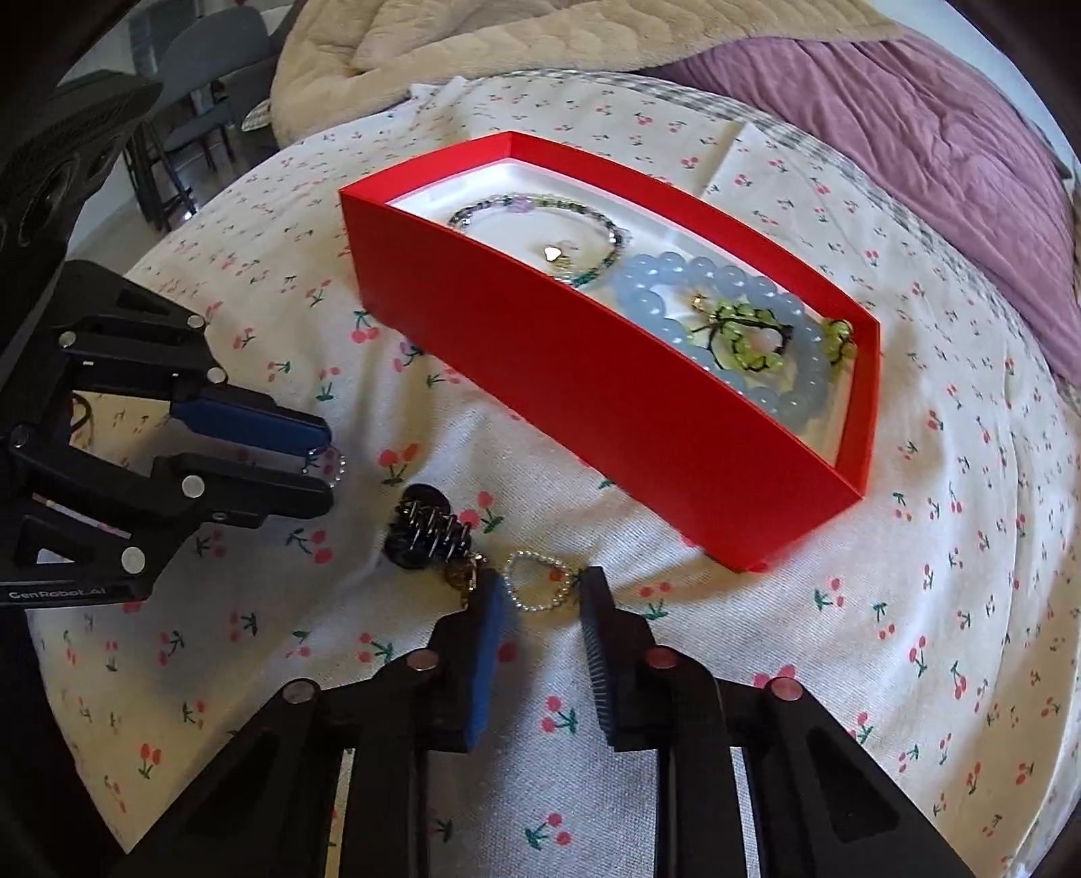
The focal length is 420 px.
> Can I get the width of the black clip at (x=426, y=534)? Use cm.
Close to 2.3 cm.
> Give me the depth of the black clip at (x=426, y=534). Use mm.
Its depth is about 109 mm.
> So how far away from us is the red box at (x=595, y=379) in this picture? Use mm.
Roughly 101 mm from the viewpoint.
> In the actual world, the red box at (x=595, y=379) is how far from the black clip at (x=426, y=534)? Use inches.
It comes to 2.4 in.
